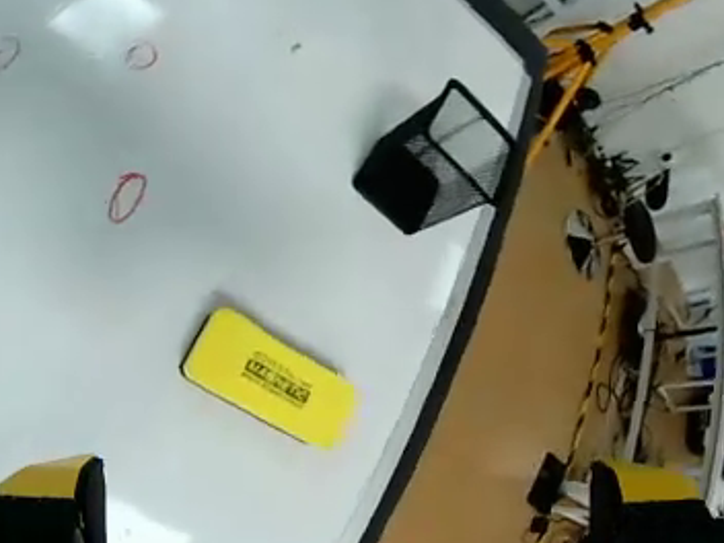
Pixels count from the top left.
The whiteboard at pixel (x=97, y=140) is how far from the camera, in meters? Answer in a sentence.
In this image, the depth of the whiteboard at pixel (x=97, y=140) is roughly 0.250m.
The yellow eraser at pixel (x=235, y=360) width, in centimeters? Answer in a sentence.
Side to side, the width of the yellow eraser at pixel (x=235, y=360) is about 4.7cm.
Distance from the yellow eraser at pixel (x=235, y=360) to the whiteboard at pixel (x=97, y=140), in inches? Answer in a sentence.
The vector from the whiteboard at pixel (x=97, y=140) to the yellow eraser at pixel (x=235, y=360) has a length of 7.0in.
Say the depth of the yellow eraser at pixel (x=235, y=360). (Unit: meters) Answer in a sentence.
The yellow eraser at pixel (x=235, y=360) has a depth from the camera of 0.248m.
